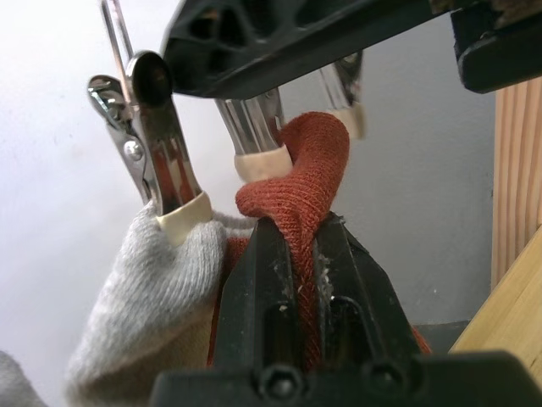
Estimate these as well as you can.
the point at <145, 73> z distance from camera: 3.0 in
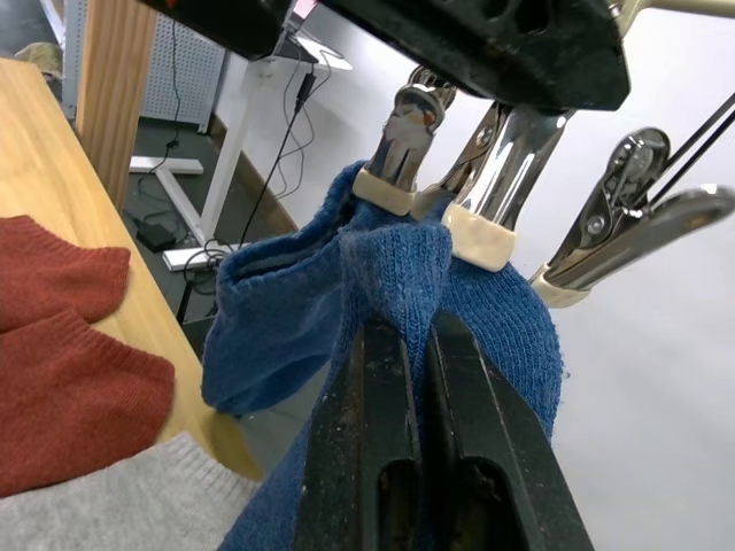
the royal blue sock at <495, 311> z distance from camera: 4.1 in
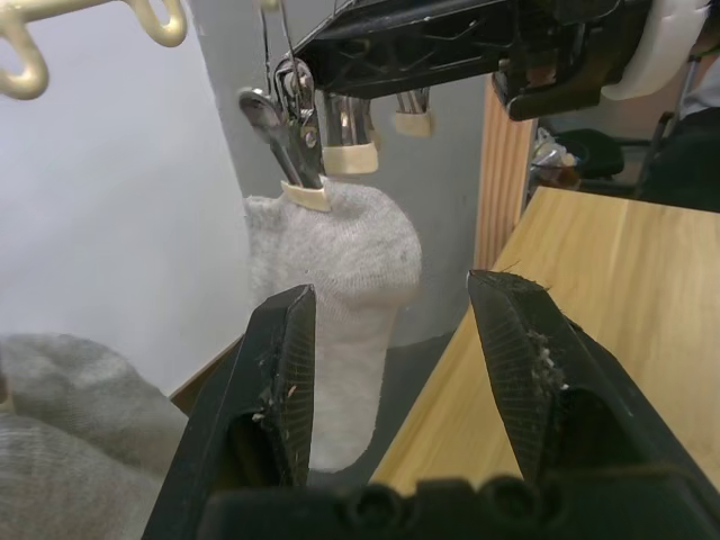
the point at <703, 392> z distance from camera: 11.6 in
